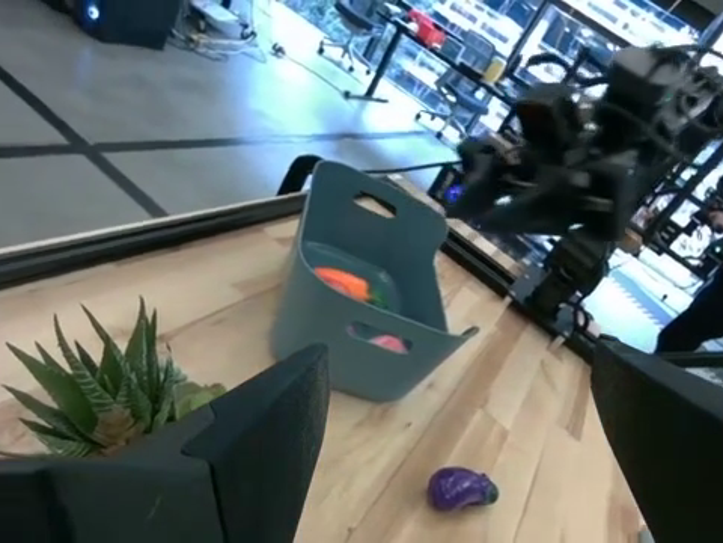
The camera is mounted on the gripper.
<question>For the fingertips to meet the purple eggplant toy, what sideways, vertical and forward/back shift is required? No need to be exact. Use a full sentence.</question>
<answer>In the tool frame, the purple eggplant toy is offset from the fingertips by 1 in right, 10 in down and 9 in forward.</answer>
